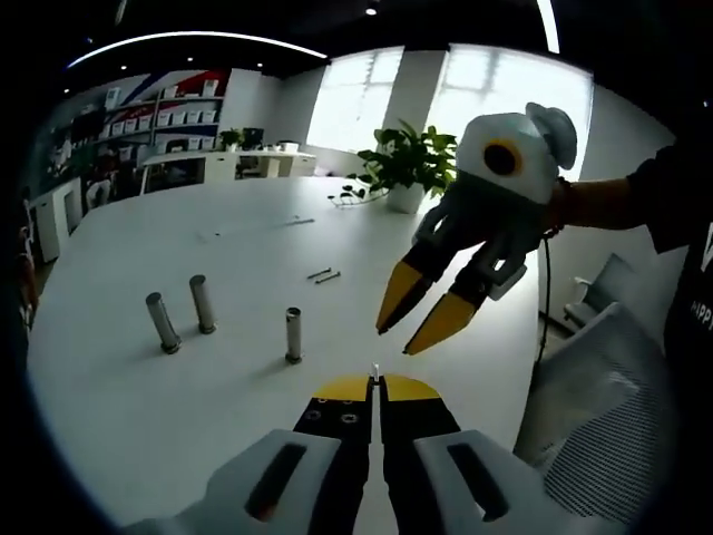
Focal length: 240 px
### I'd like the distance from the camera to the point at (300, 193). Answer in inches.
It's roughly 32.8 in from the lens.

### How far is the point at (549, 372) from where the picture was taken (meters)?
Roughly 0.245 m.

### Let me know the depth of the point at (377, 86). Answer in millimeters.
That's 2734 mm.

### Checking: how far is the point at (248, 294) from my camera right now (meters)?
Somewhere near 0.291 m.

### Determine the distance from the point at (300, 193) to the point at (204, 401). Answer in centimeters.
They're about 80.8 cm apart.

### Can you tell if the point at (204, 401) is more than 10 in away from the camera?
No.

